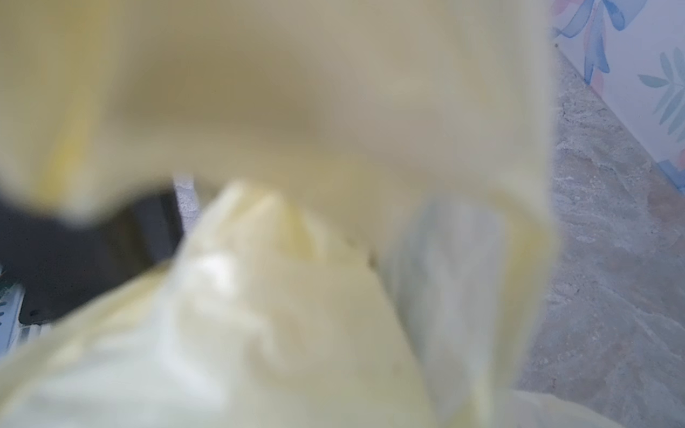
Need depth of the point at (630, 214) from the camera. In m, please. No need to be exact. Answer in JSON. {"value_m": 0.46}
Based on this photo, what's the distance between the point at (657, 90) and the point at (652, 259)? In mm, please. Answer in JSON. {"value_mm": 226}
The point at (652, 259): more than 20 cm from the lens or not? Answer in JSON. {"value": true}
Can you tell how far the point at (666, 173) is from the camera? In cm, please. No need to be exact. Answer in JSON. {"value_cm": 51}
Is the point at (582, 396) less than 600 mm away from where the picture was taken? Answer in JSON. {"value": true}
